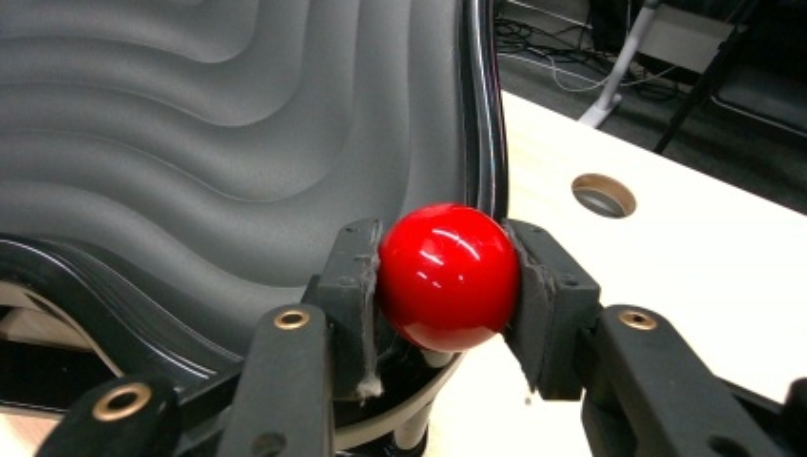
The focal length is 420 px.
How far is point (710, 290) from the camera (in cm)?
26.5
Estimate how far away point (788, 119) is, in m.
0.85
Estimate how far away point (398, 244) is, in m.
0.09
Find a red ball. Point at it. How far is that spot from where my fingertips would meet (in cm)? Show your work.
Where the fingertips would meet: pixel (435, 252), depth ≈ 11.2 cm
Red ball: pixel (450, 259), depth ≈ 8.5 cm
Ahead = object depth − fingertip depth = 8.5 − 11.2 = -2.7 cm
Right of the fingertips ≈ 0.1 cm
Down from the fingertips ≈ 0.0 cm
Straight-line distance = √(ahead² + right² + down²) = √((-2.7)² + 0.1² + 0.0²) = 2.7 cm
